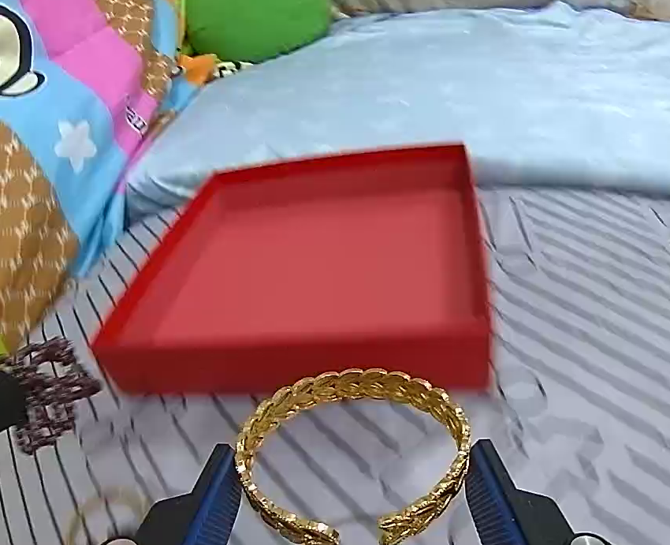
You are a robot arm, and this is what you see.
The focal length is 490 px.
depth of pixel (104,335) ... 29.2 cm
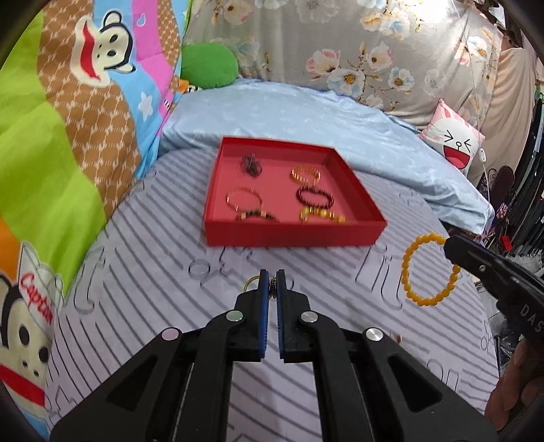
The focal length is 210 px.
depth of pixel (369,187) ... 42.2 cm
